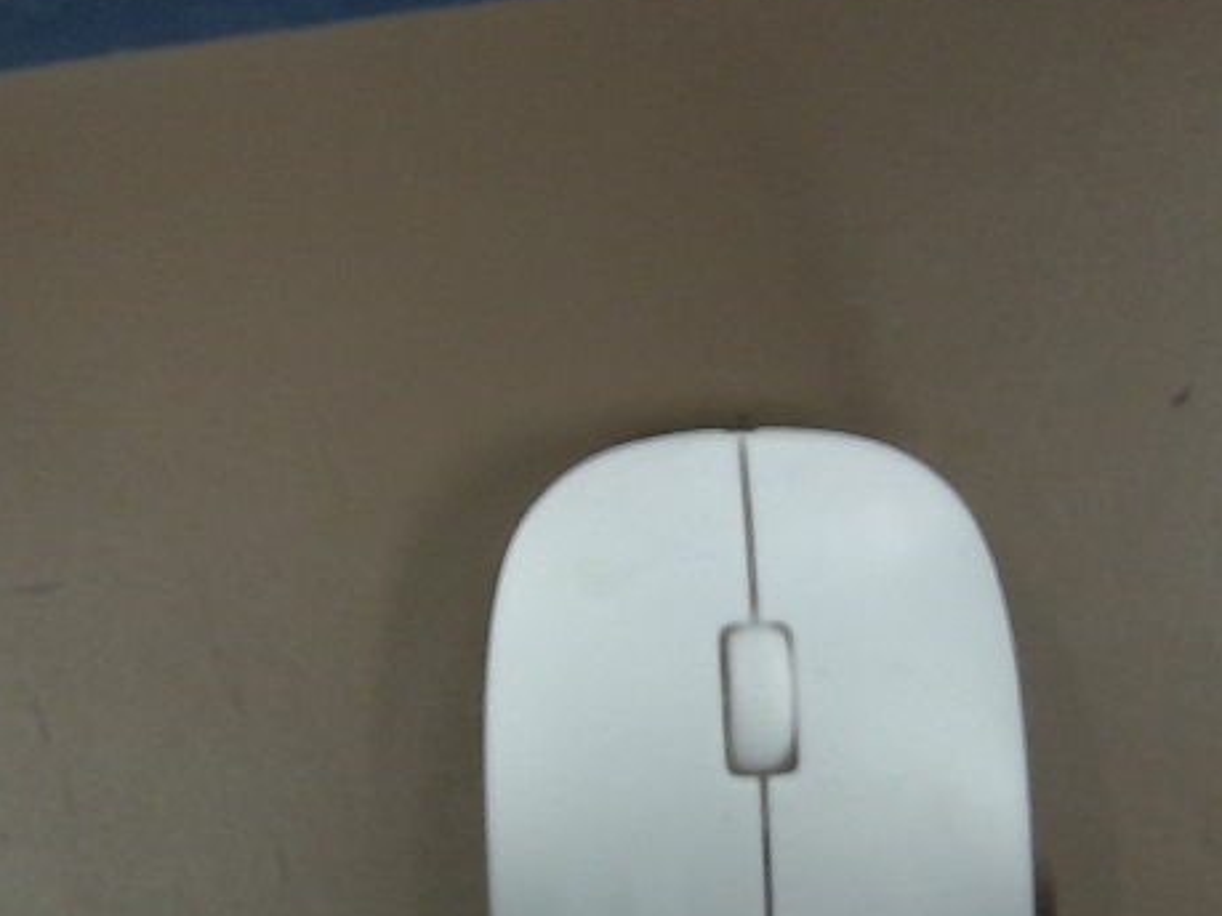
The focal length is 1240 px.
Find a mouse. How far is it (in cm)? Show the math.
Pixel: (760, 864)
Edge pixels: (488, 812), (1028, 812)
Span in pixels = 1028 - 488 = 540 px
Actual span ≈ 6.0 cm
Depth = focal length × actual span / span in pixels = 1240 × 6.0 / 540 = 13.8 cm
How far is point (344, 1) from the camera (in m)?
0.135
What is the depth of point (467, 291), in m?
0.142
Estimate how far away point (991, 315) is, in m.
0.146
